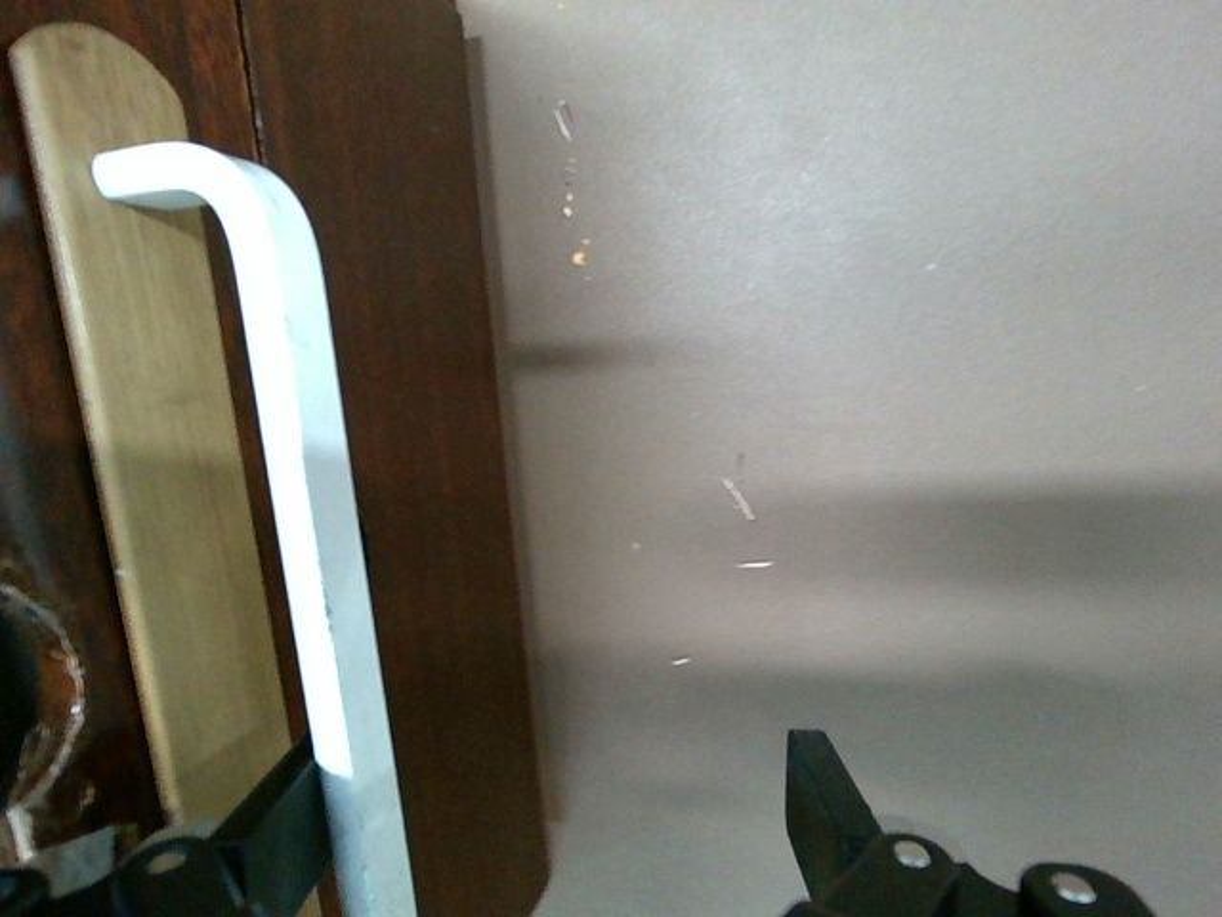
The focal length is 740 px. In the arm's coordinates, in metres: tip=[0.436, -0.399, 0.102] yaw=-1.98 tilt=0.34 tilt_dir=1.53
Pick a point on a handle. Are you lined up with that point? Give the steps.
Handle: pixel (163, 176)
Spot straight below the gripper: (685, 575)
Gap right in the image ≈ -0.054 m
Gap up in the image ≈ 0.118 m
Image right, in the arm's axes = (cos(yaw), sin(yaw)) = (cos(-1.98), sin(-1.98)) = (-0.398, -0.917)
Image up, in the arm's axes = (-sin(yaw), cos(yaw)) = (0.917, -0.398)
Move = gap right × image right + gap up × image up = -0.054 × (-0.398, -0.917) + 0.118 × (0.917, -0.398) = (0.130, 0.003) m
Target = tip + move = (0.436, -0.399) + (0.130, 0.003) = (0.566, -0.396) m
Length of the move = √(0.130² + 0.003²) = 0.130 m
Lined up (within 0.02 m)? 0.130 ≥ 0.02, so no
